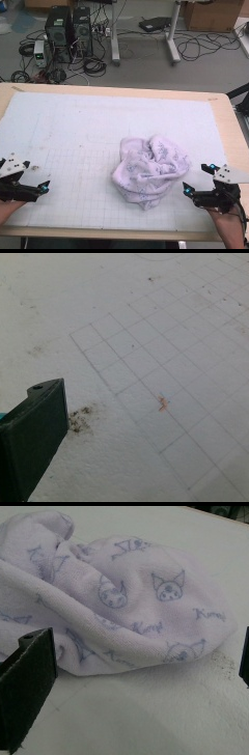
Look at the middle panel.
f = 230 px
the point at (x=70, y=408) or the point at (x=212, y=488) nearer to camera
The nearer one is the point at (x=212, y=488).

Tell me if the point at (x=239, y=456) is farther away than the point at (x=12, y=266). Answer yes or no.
No

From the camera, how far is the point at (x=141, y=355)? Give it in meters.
It's roughly 0.169 metres from the lens.

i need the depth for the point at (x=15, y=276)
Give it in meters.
0.247 metres.

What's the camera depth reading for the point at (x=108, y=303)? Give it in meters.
Maybe 0.206 metres.

